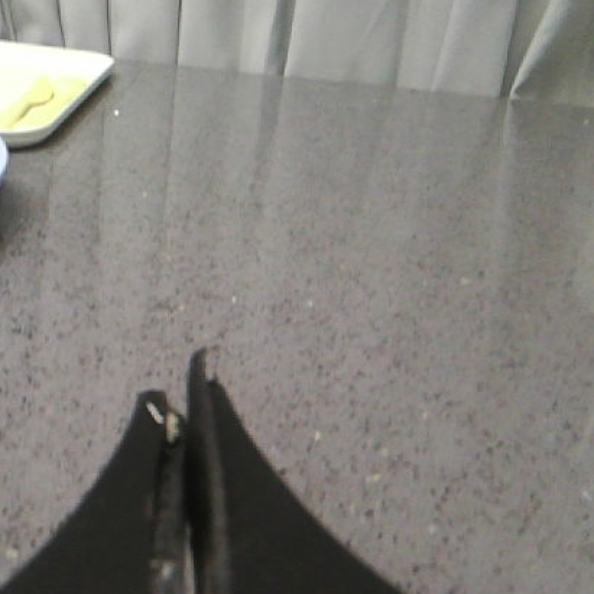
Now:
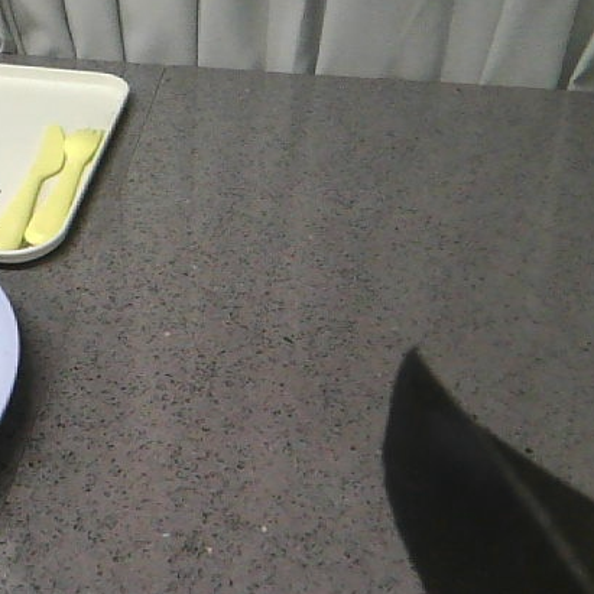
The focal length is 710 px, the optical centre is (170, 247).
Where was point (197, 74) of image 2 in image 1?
[176, 68]
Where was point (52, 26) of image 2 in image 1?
[46, 20]
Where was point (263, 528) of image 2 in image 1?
[233, 300]
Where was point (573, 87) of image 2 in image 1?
[514, 96]
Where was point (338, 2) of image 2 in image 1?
[306, 7]
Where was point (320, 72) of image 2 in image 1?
[288, 75]
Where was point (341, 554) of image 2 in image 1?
[307, 317]
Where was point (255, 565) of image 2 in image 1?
[225, 318]
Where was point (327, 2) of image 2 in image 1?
[295, 8]
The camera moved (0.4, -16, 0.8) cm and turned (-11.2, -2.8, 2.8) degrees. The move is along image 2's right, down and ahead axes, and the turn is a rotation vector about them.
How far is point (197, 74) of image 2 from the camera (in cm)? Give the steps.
Match in image 1: (176, 68)
Lens distortion: small
Without the rotation = (176, 68) rotated by (11.2, 2.8, -2.8) degrees = (200, -91)
Disparity in y = -91 - 74 = -165 px
Pixels from centre = -91 - 247 = -338 px
Depth = (focal length × move down - pixels from centre × move ahead) / disparity = (710 × (-16) - (-338) × 0.8) / (-165) = (-11360 - (-270.4)) / (-165) = -11089.6 / (-165) = 67.2 cm
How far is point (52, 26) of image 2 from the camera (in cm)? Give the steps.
Match in image 1: (46, 20)
Lens distortion: small
Without the rotation = (46, 20) rotated by (11.2, 2.8, -2.8) degrees = (57, -136)
Disparity in y = -136 - 26 = -162 px
Pixels from centre = -136 - 247 = -383 px
Depth = (focal length × move down - pixels from centre × move ahead) / disparity = (710 × (-16) - (-383) × 0.8) / (-162) = (-11360 - (-306.4)) / (-162) = -11053.6 / (-162) = 68.2 cm
